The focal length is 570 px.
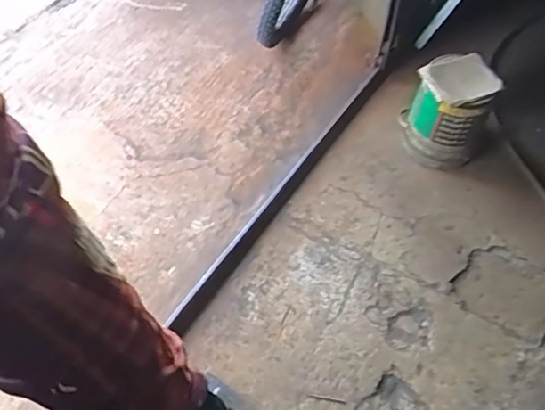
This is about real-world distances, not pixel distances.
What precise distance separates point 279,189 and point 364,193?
211 millimetres

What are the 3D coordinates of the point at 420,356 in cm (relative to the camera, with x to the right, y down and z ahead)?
(30.2, 30.7, 116.2)

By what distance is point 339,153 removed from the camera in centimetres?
144.7

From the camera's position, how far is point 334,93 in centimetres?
158.7

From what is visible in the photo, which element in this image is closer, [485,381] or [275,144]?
[485,381]

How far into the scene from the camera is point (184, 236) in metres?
1.35

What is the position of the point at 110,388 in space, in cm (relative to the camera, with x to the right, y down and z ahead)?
(-9.4, 10.6, 33.0)

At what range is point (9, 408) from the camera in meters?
1.12

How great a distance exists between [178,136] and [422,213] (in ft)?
2.26

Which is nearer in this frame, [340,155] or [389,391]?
[389,391]

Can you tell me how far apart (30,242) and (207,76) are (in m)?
1.51

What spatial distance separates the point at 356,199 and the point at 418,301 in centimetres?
28.8

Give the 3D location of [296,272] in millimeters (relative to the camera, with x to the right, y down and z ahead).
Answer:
(55, 150, 1276)

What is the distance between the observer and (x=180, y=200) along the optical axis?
1416 mm

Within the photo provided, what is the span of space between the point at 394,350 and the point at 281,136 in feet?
2.13

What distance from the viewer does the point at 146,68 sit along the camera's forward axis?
1821mm

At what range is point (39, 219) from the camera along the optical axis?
0.978 ft

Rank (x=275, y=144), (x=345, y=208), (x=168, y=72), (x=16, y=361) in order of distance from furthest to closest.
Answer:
(x=168, y=72) > (x=275, y=144) > (x=345, y=208) > (x=16, y=361)

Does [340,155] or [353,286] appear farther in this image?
[340,155]

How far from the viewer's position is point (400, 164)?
144.9cm

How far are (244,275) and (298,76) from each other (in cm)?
62.7

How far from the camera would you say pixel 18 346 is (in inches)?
12.39

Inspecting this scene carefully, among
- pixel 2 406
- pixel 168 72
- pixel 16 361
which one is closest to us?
pixel 16 361
